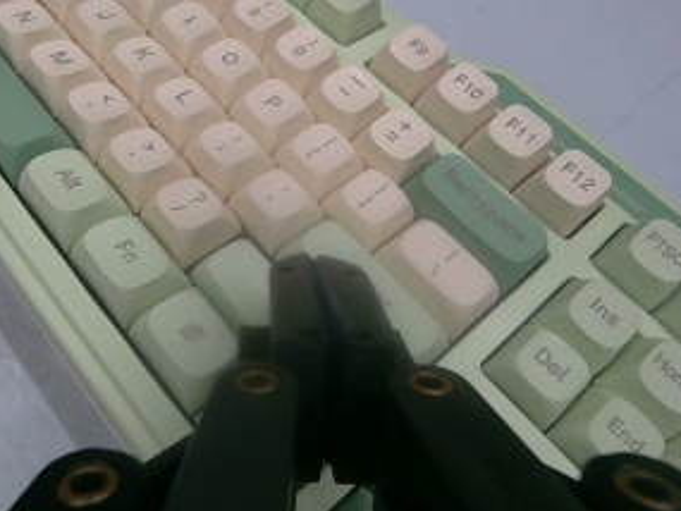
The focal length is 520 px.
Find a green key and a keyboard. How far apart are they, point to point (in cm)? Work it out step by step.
Green key: at (455, 196), depth ≈ 12.8 cm
Keyboard: at (166, 142), depth ≈ 12.8 cm
Difference in the image plane ≈ 7.2 cm
Depth difference = 12.8 - 12.8 = 0.0 cm
Distance = √(difference in the image plane² + depth difference²) = √(7.2² + 0.0²) = 7.2 cm
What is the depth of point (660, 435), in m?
0.108
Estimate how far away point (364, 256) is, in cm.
11.9
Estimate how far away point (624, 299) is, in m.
0.119
